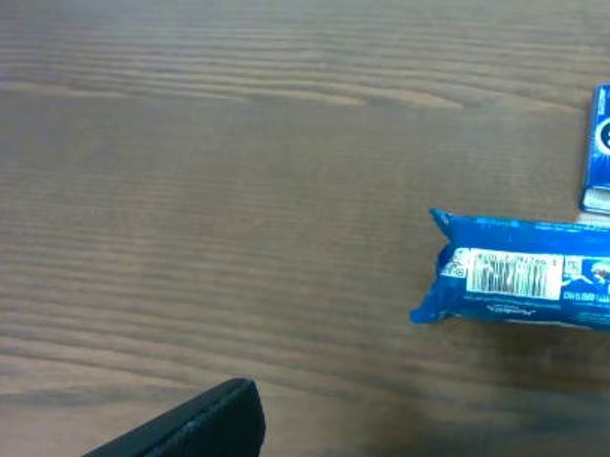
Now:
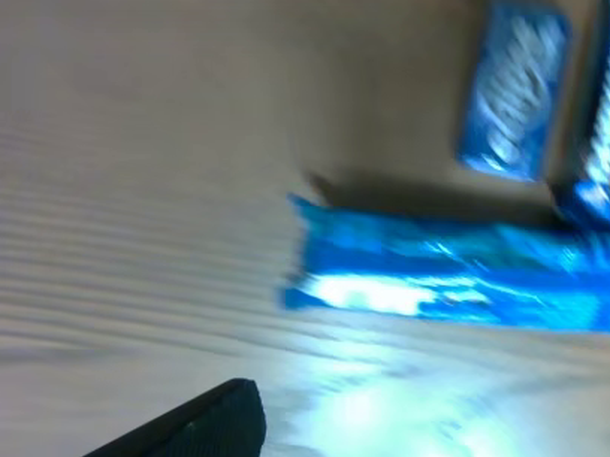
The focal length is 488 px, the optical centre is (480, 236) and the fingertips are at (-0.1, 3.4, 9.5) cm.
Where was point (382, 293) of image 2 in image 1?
[523, 268]
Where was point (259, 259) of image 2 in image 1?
[387, 295]
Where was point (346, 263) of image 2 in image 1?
[482, 238]
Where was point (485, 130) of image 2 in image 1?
[605, 161]
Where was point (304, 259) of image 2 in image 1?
[437, 265]
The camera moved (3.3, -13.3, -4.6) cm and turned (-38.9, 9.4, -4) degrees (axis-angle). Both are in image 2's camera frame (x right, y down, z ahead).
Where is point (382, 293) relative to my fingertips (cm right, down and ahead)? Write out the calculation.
Same point in image 1: (523, 268)
Lens distortion: small
With the camera's turn undone = (523, 268) rotated by (38.9, -9.4, 4) degrees = (451, -107)
Shift in y = -107 - 293 = -400 px
Pixels from centre = -107 - 236 = -343 px
Depth = (focal length * move down - pixels from centre * move ahead) / shift = (488 * (-13.3) - (-343) * (-4.6)) / (-400) = (-6490.4 - 1577.8) / (-400) = -8068.2 / (-400) = 20.2 cm
Right of the camera = (x - centre x) * depth / focal length = (382 - 480) * 20.2 / 488 = -4.1 cm
Down from the camera = (y - centre y) * depth / focal length = (293 - 236) * 20.2 / 488 = 2.4 cm
From the fingertips = (right, down, depth) - fingertips = (-4.1, 2.4, 20.2) - (-0.1, 3.4, 9.5) = (-4.0, -1.0, 10.7) cm
Is that point where the fingertips would close? no
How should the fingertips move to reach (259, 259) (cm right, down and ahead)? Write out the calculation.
Same point in image 1: (387, 295)
Lens distortion: small
With the camera's turn undone = (387, 295) rotated by (38.9, -9.4, 4) degrees = (281, -89)
Shift in y = -89 - 259 = -348 px
Pixels from centre = -89 - 236 = -325 px
Depth = (focal length * move down - pixels from centre * move ahead) / shift = (488 * (-13.3) - (-325) * (-4.6)) / (-348) = (-6490.4 - 1495) / (-348) = -7985.4 / (-348) = 22.9 cm
Right of the camera = (x - centre x) * depth / focal length = (259 - 480) * 22.9 / 488 = -10.4 cm
Down from the camera = (y - centre y) * depth / focal length = (259 - 236) * 22.9 / 488 = 1.1 cm
From the fingertips = (right, down, depth) - fingertips = (-10.4, 1.1, 22.9) - (-0.1, 3.4, 9.5) = (-10.3, -2.3, 13.4) cm
Is that point where the fingertips would close? no
